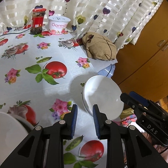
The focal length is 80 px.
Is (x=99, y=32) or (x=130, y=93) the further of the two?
(x=99, y=32)

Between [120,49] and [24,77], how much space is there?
91.0cm

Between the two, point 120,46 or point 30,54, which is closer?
point 30,54

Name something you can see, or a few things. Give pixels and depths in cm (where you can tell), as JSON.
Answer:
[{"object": "yoghurt tub", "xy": [58, 25], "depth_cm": 28.0}, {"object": "white plate", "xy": [3, 137]}, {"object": "fruit-print cloth", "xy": [24, 62], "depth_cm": 19.4}, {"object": "red-lidded jar", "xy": [37, 21]}, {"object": "wooden cabinet", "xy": [157, 55]}]

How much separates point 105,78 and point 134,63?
28.48 inches

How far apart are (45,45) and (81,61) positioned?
159mm

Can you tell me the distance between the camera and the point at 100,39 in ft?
1.68

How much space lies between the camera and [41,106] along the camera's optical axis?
0.16m

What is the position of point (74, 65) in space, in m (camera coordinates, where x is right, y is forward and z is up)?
(-0.032, 0.262, 0.061)

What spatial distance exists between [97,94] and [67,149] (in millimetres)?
154

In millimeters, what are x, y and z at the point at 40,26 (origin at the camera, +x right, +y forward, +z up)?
(-202, 261, 274)

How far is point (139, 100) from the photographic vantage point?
151mm

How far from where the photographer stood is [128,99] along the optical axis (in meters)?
0.13

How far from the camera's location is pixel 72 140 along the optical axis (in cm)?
14.7

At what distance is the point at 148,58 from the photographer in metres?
0.55

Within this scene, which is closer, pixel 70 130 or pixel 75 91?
pixel 70 130

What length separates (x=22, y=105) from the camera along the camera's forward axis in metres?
0.14

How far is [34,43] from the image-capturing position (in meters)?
0.25
